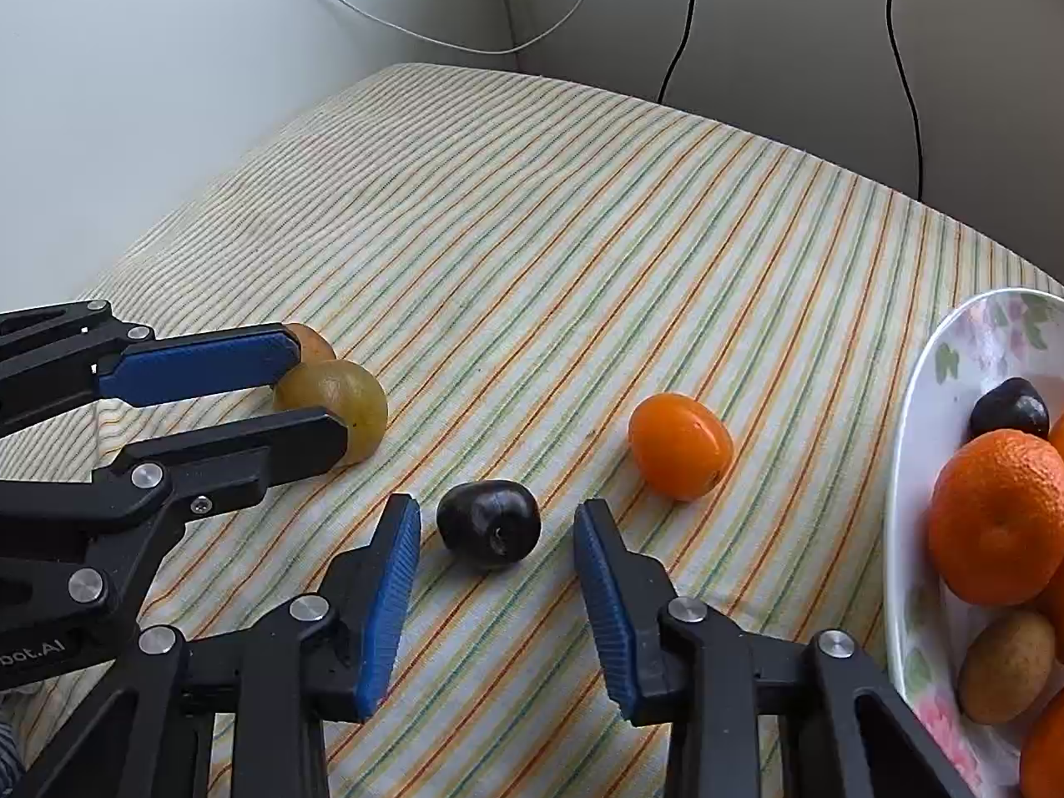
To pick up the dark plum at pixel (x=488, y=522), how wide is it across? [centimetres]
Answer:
2.3 centimetres
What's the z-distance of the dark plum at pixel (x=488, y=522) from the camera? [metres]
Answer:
0.111 metres
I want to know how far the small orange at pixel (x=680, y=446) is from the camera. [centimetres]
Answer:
11.2 centimetres
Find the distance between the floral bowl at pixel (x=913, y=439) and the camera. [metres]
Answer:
0.084 metres
